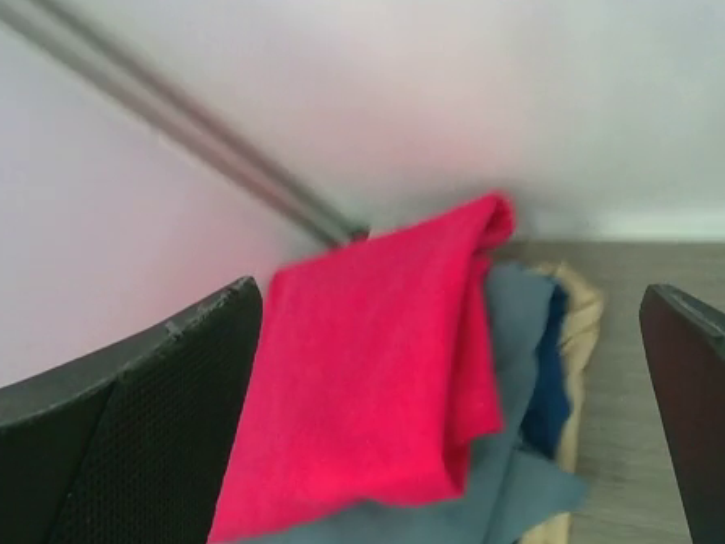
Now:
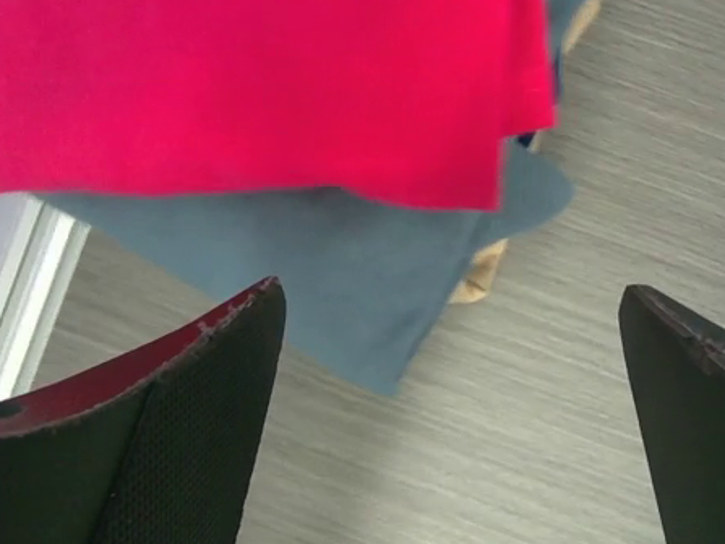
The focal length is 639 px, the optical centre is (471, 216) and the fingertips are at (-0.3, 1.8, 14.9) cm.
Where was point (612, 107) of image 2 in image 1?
[628, 409]
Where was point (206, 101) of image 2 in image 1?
[305, 456]
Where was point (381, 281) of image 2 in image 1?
out of view
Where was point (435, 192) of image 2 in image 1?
[414, 486]
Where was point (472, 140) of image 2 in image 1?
[424, 444]
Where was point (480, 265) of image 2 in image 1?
out of view
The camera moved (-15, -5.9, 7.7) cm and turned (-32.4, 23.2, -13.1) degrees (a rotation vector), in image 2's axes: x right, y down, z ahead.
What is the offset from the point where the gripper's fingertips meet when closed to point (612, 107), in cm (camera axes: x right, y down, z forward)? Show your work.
In image 1: (628, 409)
Lens distortion: small
Corrected for the turn = (628, 409) rotated by (32.4, -23.2, 13.1) degrees = (356, 35)
Parallax in x = 356 - 612 = -256 px
Pixels from centre = 356 - 471 = -115 px
Depth = (focal length · move right - pixels from centre · move ahead) / parallax = (639 · (-15) - (-115) · 7.7) / (-256) = (-9585 - (-885.5)) / (-256) = -8699.5 / (-256) = 34.0 cm
Right of the camera = (x - centre x) · depth / focal length = (612 - 471) · 34.0 / 639 = 7.5 cm
Down from the camera = (y - centre y) · depth / focal length = (107 - 216) · 34.0 / 639 = -5.8 cm
From the fingertips = (right, down, depth) - fingertips = (7.5, -5.8, 34.0) - (-0.3, 1.8, 14.9) = (7.8, -7.6, 19.1) cm
Between the fingers? no
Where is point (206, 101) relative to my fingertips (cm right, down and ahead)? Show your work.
In image 1: (305, 456)
Lens distortion: small
Corrected for the turn = (305, 456) rotated by (32.4, -23.2, 13.1) degrees = (-35, 3)
Parallax in x = -35 - 206 = -241 px
Pixels from centre = -35 - 471 = -506 px
Depth = (focal length · move right - pixels from centre · move ahead) / parallax = (639 · (-15) - (-506) · 7.7) / (-241) = (-9585 - (-3896.2)) / (-241) = -5688.8 / (-241) = 23.6 cm
Right of the camera = (x - centre x) · depth / focal length = (206 - 471) · 23.6 / 639 = -9.8 cm
Down from the camera = (y - centre y) · depth / focal length = (101 - 216) · 23.6 / 639 = -4.2 cm
From the fingertips = (right, down, depth) - fingertips = (-9.8, -4.2, 23.6) - (-0.3, 1.8, 14.9) = (-9.5, -6.0, 8.7) cm
Between the fingers? no
